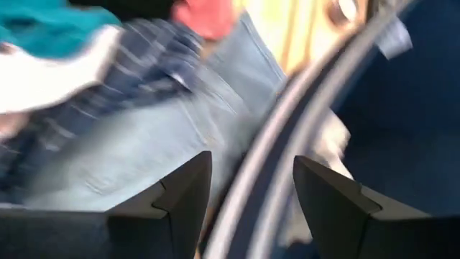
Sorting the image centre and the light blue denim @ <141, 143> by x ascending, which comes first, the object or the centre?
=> the object
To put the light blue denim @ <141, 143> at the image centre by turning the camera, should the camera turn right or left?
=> left
